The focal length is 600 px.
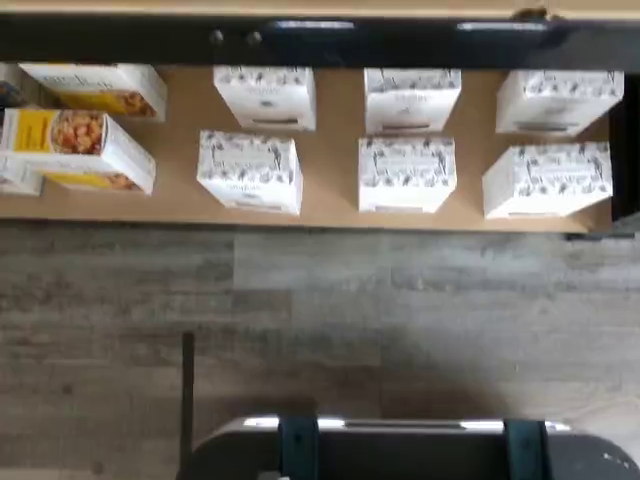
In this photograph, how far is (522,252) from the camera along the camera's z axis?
1.002m

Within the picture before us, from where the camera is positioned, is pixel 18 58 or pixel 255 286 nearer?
pixel 18 58

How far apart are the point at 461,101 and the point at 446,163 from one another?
0.764 ft

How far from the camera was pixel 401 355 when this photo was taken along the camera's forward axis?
38.91 inches

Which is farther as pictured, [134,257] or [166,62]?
[134,257]

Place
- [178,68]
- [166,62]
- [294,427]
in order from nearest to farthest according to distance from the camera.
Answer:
[166,62] < [294,427] < [178,68]

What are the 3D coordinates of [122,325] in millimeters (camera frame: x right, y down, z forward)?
(-346, 125, 1015)

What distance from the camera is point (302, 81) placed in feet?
2.600

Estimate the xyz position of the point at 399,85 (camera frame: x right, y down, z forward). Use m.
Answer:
(0.093, -0.216, 0.791)

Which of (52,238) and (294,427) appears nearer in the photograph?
(294,427)

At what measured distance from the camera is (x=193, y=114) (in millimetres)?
983

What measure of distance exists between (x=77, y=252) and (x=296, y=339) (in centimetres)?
40.3

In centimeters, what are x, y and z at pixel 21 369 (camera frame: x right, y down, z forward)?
(-51.2, 19.7, 101.3)

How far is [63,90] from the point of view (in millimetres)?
883

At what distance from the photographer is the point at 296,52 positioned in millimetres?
344

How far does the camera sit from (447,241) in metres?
1.011

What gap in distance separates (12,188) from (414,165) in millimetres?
617

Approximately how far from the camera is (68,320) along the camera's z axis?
1.020m

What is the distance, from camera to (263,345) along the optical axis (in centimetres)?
100.2

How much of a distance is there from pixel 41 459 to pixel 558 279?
2.947 ft

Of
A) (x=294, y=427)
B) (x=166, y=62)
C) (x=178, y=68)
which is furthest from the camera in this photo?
(x=178, y=68)

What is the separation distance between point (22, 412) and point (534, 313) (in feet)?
2.819

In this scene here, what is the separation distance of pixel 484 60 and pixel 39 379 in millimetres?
931
